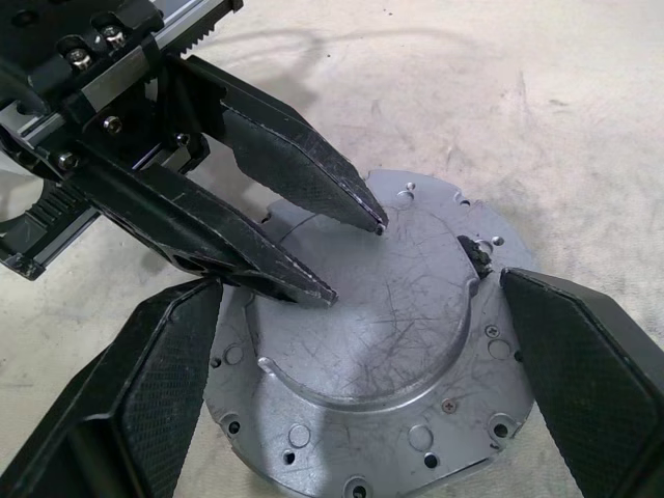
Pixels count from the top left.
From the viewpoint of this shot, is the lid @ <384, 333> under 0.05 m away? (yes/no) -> no
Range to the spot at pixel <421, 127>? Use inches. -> 6.7 in
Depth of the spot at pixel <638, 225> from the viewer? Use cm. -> 13.1 cm
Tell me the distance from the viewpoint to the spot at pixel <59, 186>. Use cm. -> 11.3 cm
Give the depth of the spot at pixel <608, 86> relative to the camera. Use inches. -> 6.4 in
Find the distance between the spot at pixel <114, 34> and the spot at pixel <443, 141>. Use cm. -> 11.8 cm
